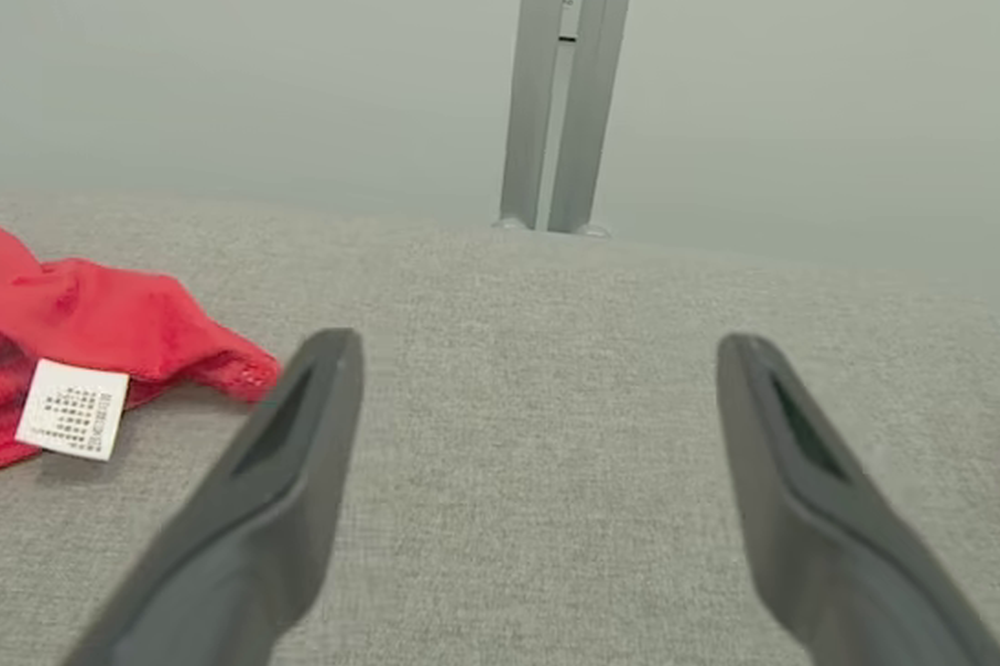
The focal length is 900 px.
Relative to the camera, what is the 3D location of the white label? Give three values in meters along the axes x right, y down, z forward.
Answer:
(-0.131, 0.029, 0.265)
